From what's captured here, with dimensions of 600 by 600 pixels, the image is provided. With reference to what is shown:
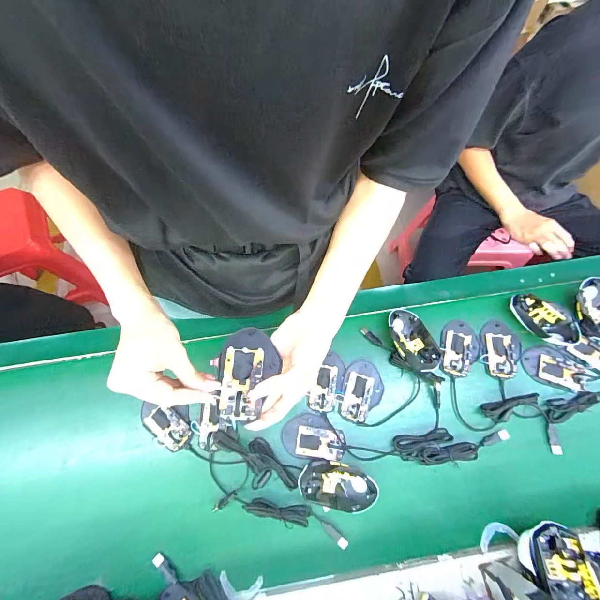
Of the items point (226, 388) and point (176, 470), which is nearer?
point (226, 388)

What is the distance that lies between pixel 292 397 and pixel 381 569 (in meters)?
0.331

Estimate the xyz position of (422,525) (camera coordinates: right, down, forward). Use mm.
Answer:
(200, 369, 470)

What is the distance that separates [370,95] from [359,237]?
6.59 inches

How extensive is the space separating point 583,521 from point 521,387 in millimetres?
211

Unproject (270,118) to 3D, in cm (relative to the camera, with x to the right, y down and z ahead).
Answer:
(-2.0, -12.6, 20.0)

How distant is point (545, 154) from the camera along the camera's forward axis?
2.298ft

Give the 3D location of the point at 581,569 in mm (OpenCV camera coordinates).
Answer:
(367, 351, 375)

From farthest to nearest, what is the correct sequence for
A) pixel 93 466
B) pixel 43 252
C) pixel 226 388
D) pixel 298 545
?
pixel 43 252, pixel 93 466, pixel 298 545, pixel 226 388

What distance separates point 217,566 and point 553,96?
107.6cm

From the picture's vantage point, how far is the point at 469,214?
862 mm

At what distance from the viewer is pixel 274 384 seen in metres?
0.333

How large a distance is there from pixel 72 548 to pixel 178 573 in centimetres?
17.6

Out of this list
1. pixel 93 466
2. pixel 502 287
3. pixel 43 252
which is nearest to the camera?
pixel 93 466

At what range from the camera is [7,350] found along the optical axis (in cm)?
56.2

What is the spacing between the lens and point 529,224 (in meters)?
0.695

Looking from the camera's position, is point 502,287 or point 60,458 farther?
point 502,287

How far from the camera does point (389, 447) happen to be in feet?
1.657

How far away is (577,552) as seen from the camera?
1.249ft

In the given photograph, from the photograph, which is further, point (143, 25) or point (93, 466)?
point (93, 466)

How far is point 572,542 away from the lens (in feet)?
1.274

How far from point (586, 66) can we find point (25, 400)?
49.74 inches

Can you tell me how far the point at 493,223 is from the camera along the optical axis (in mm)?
864
